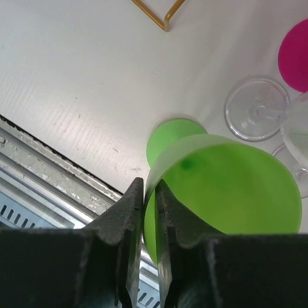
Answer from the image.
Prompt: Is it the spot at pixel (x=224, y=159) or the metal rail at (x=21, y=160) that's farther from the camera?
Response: The metal rail at (x=21, y=160)

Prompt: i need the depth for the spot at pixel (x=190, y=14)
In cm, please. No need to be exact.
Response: 26 centimeters

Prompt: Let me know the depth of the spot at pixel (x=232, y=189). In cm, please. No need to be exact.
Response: 17 centimeters

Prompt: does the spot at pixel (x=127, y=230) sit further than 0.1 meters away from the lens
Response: No

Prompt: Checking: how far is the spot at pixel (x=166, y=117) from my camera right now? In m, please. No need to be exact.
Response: 0.29 meters

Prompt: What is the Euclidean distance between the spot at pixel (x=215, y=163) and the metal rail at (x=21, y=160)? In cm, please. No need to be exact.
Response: 25 centimeters

